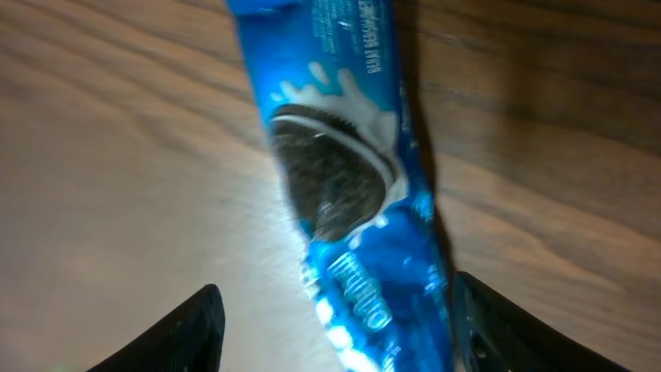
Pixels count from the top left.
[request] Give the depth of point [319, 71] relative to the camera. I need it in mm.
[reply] That's 96 mm.
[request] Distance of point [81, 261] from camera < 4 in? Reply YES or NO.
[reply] NO
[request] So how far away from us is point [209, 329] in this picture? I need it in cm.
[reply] 8.4 cm.
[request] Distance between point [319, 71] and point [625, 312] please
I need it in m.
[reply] Around 0.144 m, point to point.
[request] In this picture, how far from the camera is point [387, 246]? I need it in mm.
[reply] That's 114 mm.
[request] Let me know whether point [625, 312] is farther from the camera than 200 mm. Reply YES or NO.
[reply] NO
